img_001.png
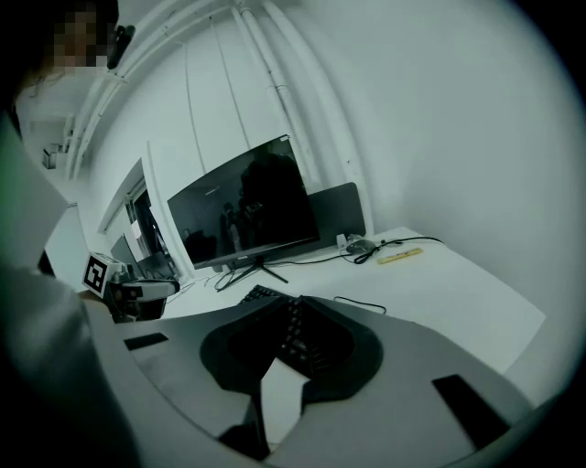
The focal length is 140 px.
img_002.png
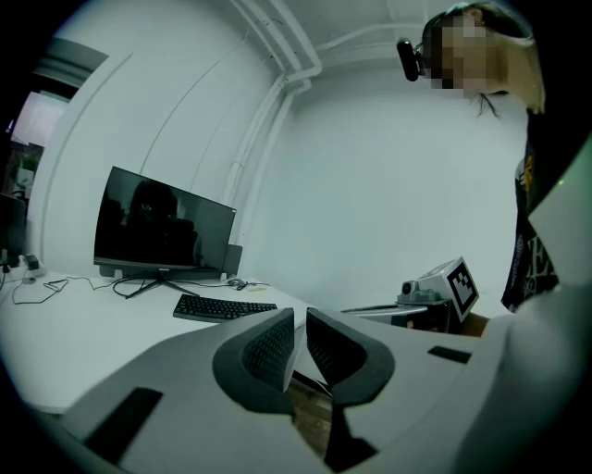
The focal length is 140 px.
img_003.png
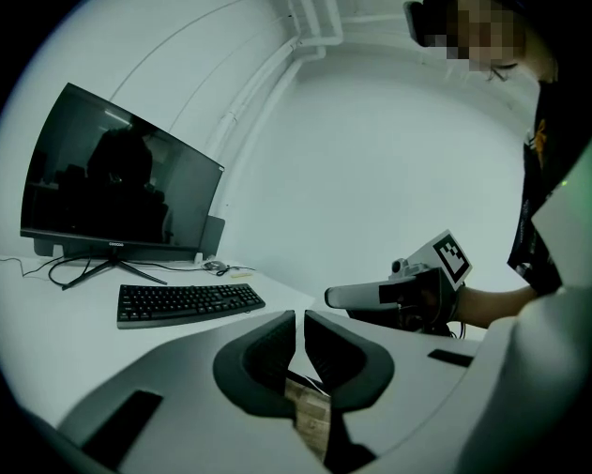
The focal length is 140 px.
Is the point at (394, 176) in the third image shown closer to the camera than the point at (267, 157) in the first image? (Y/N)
N.
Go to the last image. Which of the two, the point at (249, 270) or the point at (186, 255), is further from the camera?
point at (249, 270)
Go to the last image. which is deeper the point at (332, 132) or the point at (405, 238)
point at (332, 132)
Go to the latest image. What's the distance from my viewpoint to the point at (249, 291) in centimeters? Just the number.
50.9
